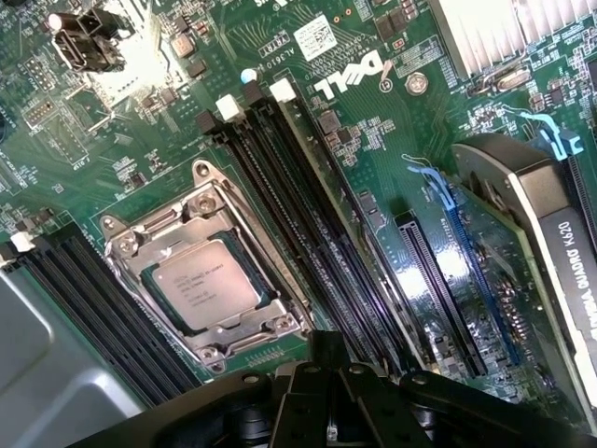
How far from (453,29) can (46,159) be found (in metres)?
0.18

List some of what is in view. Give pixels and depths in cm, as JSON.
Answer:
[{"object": "green motherboard", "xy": [392, 112], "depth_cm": 14.4}, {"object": "cpu", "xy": [207, 283], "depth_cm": 17.3}, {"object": "metal-framed socket", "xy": [198, 183], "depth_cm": 16.2}, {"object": "graphics card", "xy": [550, 234], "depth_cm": 8.4}]

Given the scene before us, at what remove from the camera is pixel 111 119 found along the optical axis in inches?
6.15

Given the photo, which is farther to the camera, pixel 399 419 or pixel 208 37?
pixel 208 37

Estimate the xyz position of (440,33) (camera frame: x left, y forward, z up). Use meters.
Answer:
(-0.052, 0.132, 0.071)

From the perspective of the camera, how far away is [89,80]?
151 millimetres

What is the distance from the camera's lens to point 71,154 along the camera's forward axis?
0.16m

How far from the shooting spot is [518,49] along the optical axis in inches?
4.83

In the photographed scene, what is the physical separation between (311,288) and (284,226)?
0.03 metres

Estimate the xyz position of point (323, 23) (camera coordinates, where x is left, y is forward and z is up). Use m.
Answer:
(-0.009, 0.135, 0.076)

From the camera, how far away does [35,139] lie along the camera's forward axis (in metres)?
0.16

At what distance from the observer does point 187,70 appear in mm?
145

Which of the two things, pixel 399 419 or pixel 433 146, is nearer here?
pixel 399 419

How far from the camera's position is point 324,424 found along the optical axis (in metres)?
0.08

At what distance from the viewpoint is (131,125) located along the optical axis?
0.16 metres

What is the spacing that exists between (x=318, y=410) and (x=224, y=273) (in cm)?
9.8

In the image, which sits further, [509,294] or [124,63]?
[124,63]

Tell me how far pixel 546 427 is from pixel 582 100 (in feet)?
0.40
